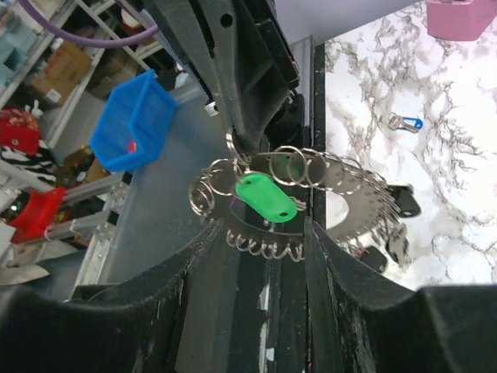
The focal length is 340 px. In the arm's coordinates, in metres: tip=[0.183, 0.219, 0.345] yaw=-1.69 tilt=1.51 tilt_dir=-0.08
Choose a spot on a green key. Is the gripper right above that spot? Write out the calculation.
Green key: at (258, 191)
Where the gripper would land: (414, 350)
Error right in the picture: about -0.016 m
Error up in the picture: about 0.036 m
Picture right, in the arm's axes = (cos(yaw), sin(yaw)) = (cos(-1.69), sin(-1.69)) = (-0.119, -0.993)
Picture up, in the arm's axes = (-sin(yaw), cos(yaw)) = (0.993, -0.119)
Move = error right * picture right + error up * picture up = -0.016 * (-0.119, -0.993) + 0.036 * (0.993, -0.119) = (0.038, 0.012) m
New position = tip + move = (0.183, 0.219) + (0.038, 0.012) = (0.221, 0.231) m
Distance to move = sqrt(0.038^2 + 0.012^2) = 0.040 m
Lined up (within 0.02 m)? 0.040 >= 0.02, so no
